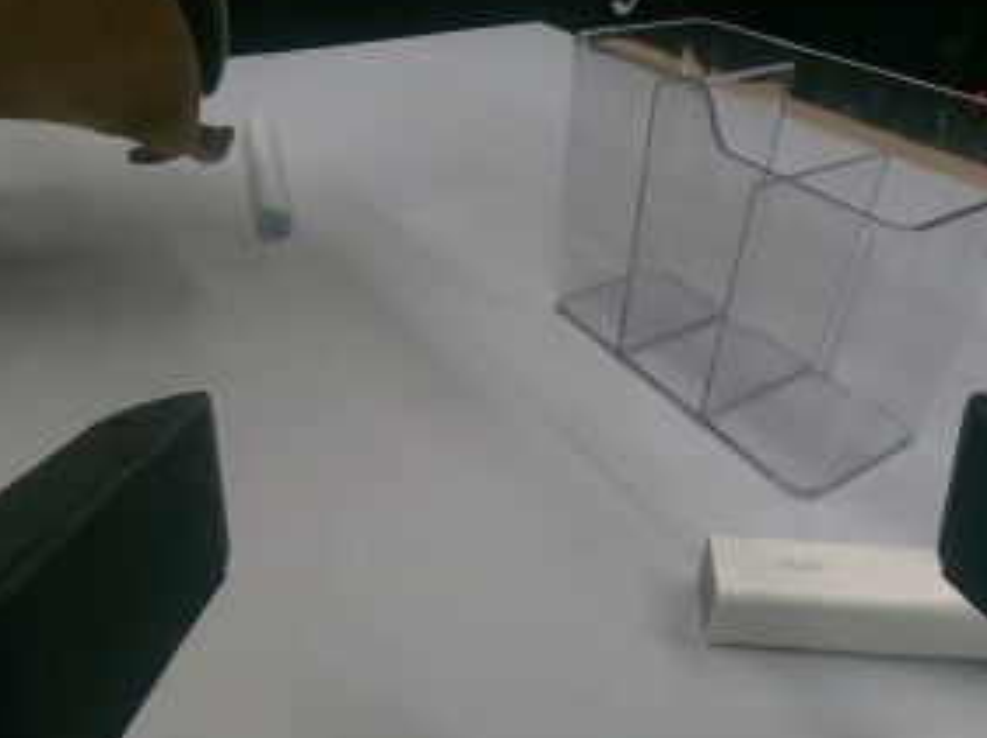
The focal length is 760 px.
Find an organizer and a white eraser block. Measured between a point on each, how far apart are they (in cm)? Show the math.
Organizer: pixel (894, 285), depth: about 17.7 cm
White eraser block: pixel (831, 596), depth: about 16.8 cm
Gap in the image plane: about 7.3 cm
Depth gap = 17.7 - 16.8 = 0.9 cm
Straight-line distance = sqrt(gap in the image plane^2 + depth gap^2) = sqrt(7.3^2 + 0.9^2) = 7.4 cm
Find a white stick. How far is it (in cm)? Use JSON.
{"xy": [267, 180], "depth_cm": 37.1}
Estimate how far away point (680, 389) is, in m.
0.25
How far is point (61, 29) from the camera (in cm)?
24.2
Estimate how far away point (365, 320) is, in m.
0.29
